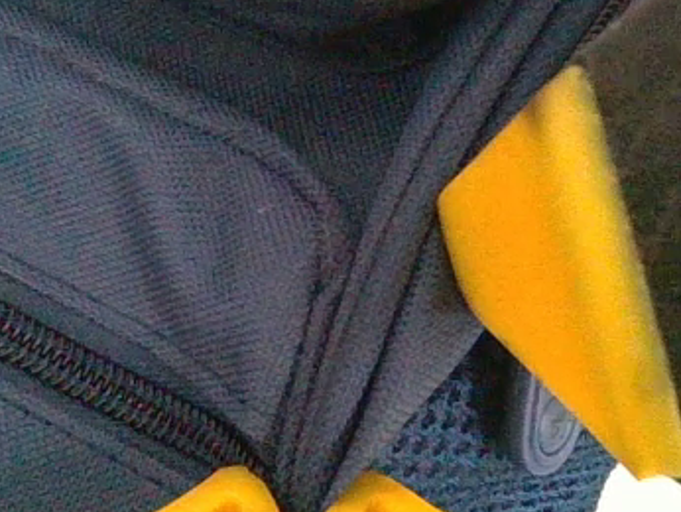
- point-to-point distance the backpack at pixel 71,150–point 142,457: 0.051m
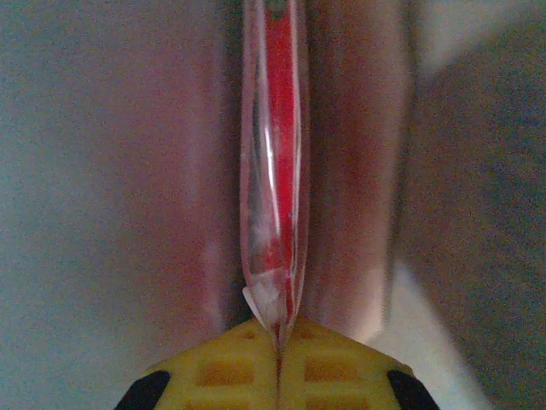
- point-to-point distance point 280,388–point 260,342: 0.017m
